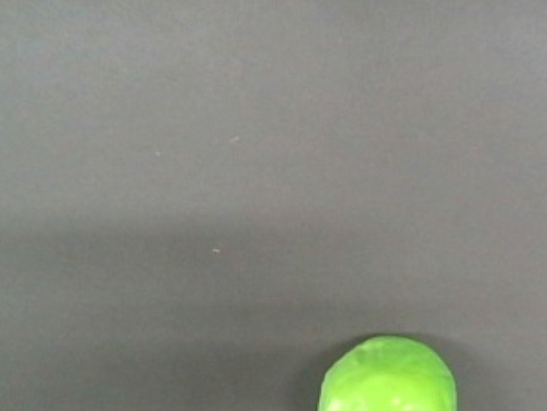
Question: How far is point (465, 197) from me, looking through this camera (cm)? Number only.
Answer: 38.1

Question: distance camera point (217, 52)
(Unit: cm) Number only.
Answer: 39.3

Question: Distance of point (402, 61) from the lens (cm)? Number only.
Answer: 37.4

